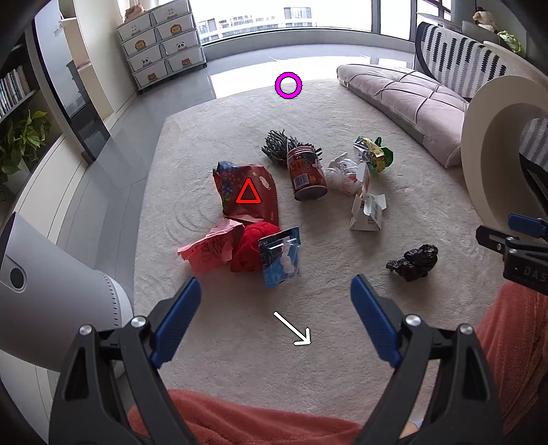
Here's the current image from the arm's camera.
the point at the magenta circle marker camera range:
77 centimetres
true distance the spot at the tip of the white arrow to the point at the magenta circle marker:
92 centimetres
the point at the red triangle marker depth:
37 centimetres
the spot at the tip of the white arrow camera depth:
26 centimetres
